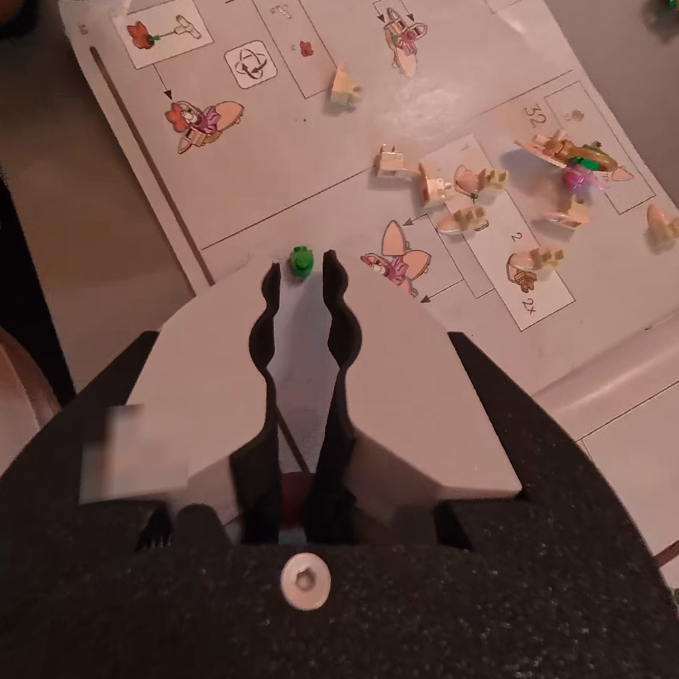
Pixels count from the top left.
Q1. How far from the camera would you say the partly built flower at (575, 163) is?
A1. Roughly 15.5 centimeters.

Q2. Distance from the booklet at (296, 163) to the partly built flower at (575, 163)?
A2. They're about 10.4 centimeters apart.

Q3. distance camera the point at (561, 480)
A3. 7.0 centimeters from the camera.

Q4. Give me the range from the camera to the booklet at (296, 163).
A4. About 14.8 centimeters from the camera.

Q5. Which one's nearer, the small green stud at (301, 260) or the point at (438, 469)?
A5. The nearer one is the point at (438, 469).

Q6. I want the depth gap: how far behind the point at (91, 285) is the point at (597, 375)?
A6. About 2.3 centimeters.

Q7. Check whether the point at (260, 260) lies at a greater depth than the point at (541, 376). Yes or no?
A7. no

